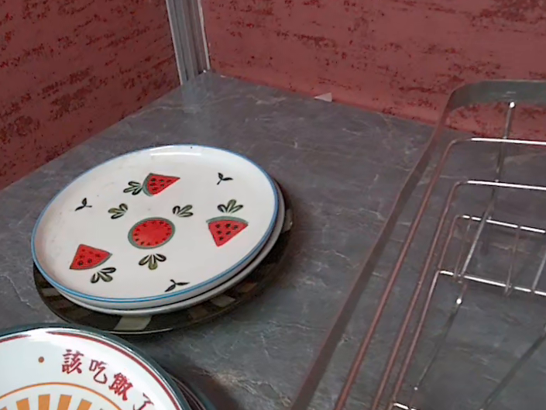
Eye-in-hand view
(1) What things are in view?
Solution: Plates, a wire rack, a grey surface, reddish walls
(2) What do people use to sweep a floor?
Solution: A broom
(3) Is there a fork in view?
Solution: No, no fork.
(4) How far apart, point to point, are the spot at pixel (255, 267) and the spot at (242, 295)? Report lengths in cm. Format: JSON
Solution: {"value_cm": 2.6}
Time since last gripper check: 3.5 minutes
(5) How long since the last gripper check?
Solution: The last gripper check was 3.5 minutes ago.
(6) Checking: how far is the spot at pixel (122, 301) from my camera right now? Report lengths in cm. Format: JSON
Solution: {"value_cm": 35.1}
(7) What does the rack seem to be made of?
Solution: The rack seems to be made of metal wire.
